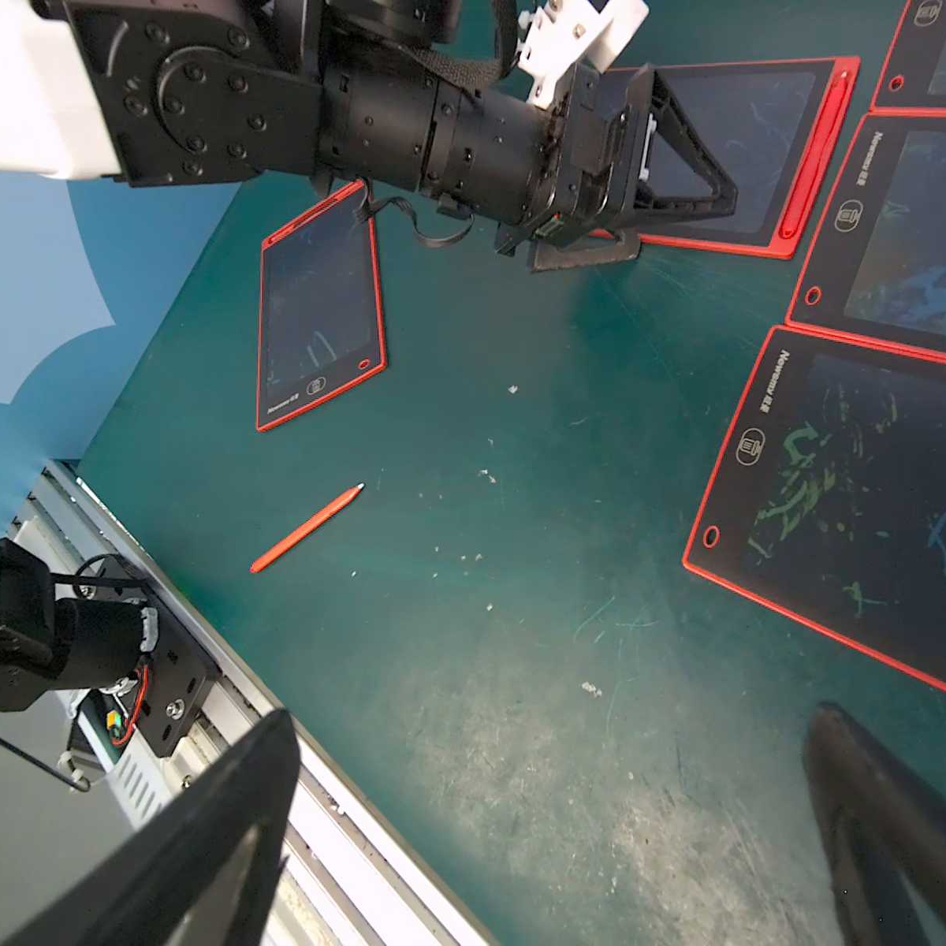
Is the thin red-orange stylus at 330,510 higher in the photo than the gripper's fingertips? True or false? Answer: True.
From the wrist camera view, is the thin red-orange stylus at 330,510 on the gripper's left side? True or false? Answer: true
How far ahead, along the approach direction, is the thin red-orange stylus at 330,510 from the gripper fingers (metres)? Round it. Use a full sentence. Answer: Measured along the approach axis, the fingertips are short of the thin red-orange stylus at 330,510 by 0.29 metres.
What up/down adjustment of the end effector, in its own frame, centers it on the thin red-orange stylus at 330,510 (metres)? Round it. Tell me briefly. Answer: You'd move 0.14 metres down.
